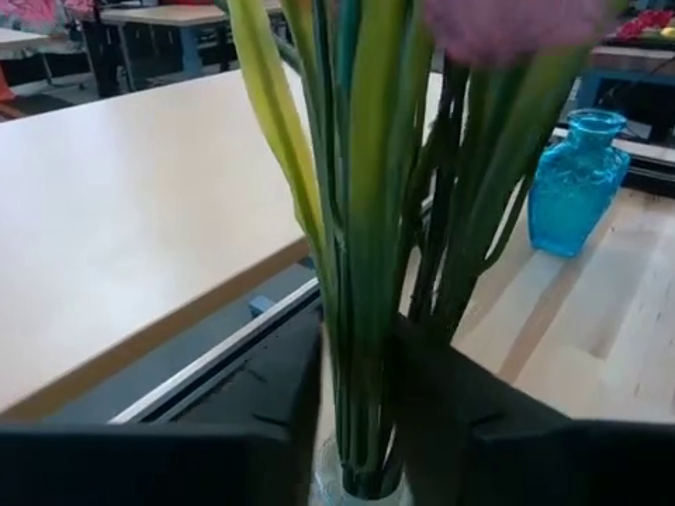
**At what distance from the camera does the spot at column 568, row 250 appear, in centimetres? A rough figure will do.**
Approx. 44 centimetres.

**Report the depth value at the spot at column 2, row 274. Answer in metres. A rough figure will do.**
Approx. 0.42 metres.

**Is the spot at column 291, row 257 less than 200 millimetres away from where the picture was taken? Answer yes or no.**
No.

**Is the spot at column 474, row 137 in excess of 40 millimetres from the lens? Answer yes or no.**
Yes.

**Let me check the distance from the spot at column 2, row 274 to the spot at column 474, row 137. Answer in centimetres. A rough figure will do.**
Approx. 48 centimetres.

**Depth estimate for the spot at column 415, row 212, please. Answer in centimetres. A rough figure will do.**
Approx. 9 centimetres.

